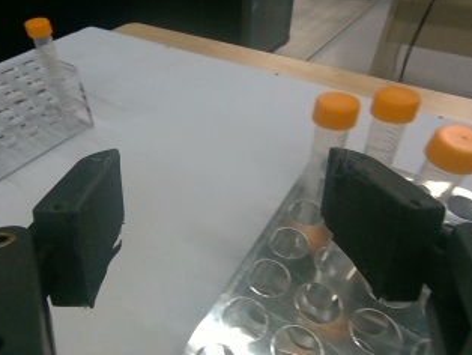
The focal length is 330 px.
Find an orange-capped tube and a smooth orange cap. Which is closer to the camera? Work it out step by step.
Orange-capped tube: pixel (459, 148), depth ≈ 12.9 cm
Smooth orange cap: pixel (397, 100), depth ≈ 15.8 cm
Comparison: 12.9 < 15.8
Closer to the camera: orange-capped tube
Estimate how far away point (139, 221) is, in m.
0.275
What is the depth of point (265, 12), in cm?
173.7
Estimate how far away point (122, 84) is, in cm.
45.6
